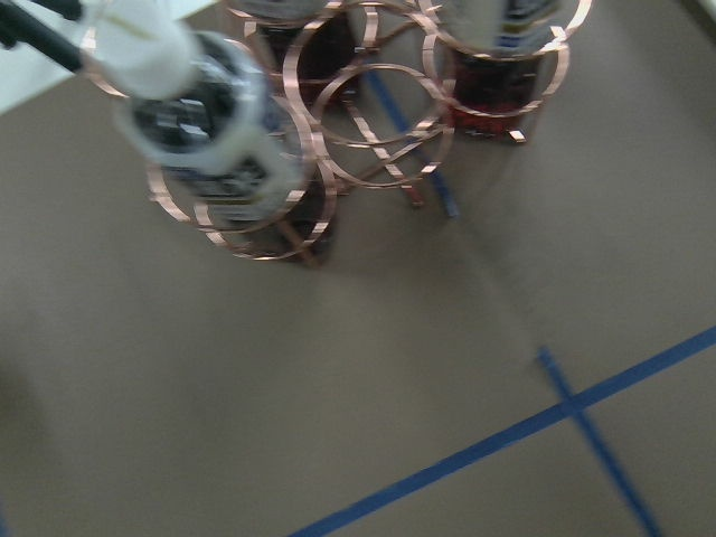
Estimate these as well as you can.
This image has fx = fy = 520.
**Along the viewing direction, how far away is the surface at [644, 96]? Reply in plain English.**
Roughly 36.6 cm from the viewpoint.

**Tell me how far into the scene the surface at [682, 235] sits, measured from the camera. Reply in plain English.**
I'd say 34.4 cm.

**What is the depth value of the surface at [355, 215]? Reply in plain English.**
Maybe 37.0 cm.

